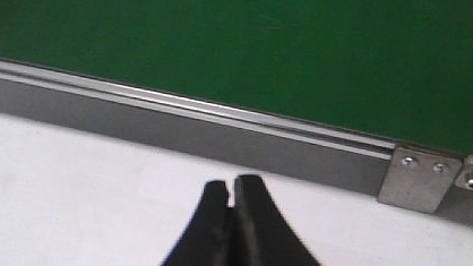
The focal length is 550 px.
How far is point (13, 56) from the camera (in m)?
0.333
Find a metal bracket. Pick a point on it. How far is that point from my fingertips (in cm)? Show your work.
Where the fingertips would meet: pixel (239, 222), depth ≈ 11.7 cm
Metal bracket: pixel (419, 177), depth ≈ 29.8 cm
Ahead = object depth − fingertip depth = 29.8 − 11.7 = 18.1 cm
Right of the fingertips ≈ 9.8 cm
Down from the fingertips ≈ 2.5 cm
Total distance = √(ahead² + right² + down²) = √(18.1² + 9.8² + 2.5²) = 20.7 cm
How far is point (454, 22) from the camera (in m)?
0.326
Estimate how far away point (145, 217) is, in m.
0.343
